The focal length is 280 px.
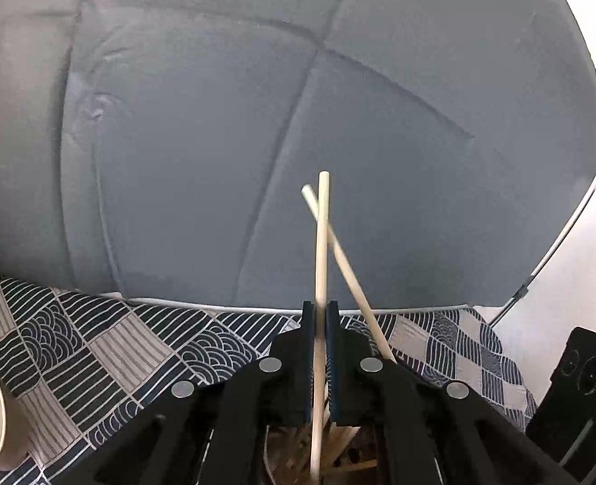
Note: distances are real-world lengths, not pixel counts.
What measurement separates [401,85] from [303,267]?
8.99 inches

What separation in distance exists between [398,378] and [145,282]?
30.4 cm

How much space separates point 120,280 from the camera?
282mm

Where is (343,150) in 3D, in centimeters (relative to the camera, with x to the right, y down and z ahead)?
(4.1, -8.3, 24.4)

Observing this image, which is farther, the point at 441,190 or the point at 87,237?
the point at 441,190

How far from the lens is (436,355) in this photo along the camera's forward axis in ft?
1.405

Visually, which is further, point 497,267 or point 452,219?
point 497,267

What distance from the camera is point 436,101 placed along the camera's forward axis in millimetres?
226

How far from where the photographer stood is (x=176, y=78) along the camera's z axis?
169 mm

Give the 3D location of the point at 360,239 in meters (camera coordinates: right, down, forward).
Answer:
(0.074, -0.004, 0.326)

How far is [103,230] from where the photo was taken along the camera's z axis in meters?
0.235

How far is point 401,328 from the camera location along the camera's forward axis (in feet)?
1.486

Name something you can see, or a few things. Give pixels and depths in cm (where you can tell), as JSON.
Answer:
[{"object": "round utensil holder", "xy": [269, 467]}, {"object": "large grey-blue padded panel", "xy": [272, 103], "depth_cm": 20.1}, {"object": "pale wooden chopstick", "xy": [322, 240], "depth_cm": 13.6}, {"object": "patterned navy-and-grey cloth", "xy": [90, 345], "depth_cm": 23.4}]

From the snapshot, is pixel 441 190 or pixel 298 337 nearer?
pixel 298 337

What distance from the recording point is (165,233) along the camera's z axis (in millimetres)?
258

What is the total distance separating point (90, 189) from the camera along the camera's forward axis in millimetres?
204

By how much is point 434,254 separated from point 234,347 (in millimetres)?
313

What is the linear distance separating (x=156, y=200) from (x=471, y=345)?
61.2 cm
